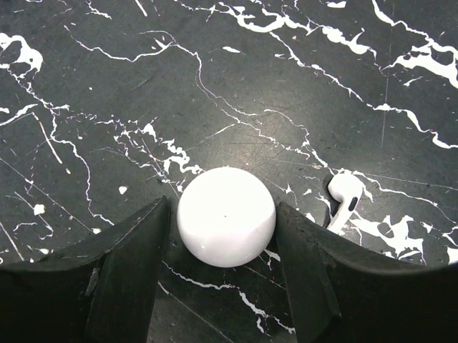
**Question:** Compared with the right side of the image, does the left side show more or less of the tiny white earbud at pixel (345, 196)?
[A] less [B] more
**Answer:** A

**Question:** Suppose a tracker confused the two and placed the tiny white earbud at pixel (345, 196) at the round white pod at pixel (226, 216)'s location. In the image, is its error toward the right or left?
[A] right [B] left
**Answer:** B

